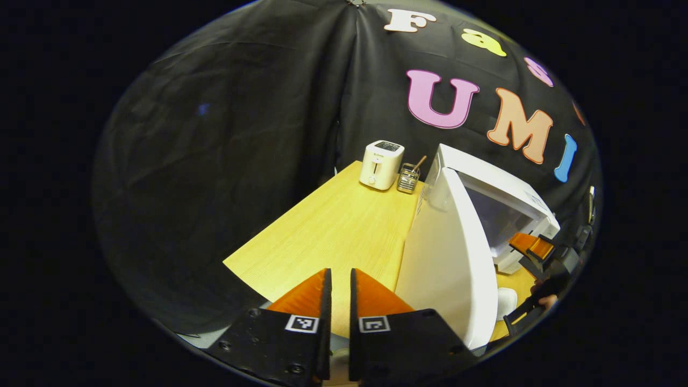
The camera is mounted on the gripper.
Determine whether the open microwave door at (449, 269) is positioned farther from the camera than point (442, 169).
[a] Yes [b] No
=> [b]
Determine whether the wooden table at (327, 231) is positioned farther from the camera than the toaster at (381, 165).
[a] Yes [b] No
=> [b]
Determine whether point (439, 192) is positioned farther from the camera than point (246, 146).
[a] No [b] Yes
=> [a]
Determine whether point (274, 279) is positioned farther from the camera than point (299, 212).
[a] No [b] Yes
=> [a]
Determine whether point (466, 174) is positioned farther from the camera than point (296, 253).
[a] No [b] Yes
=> [a]
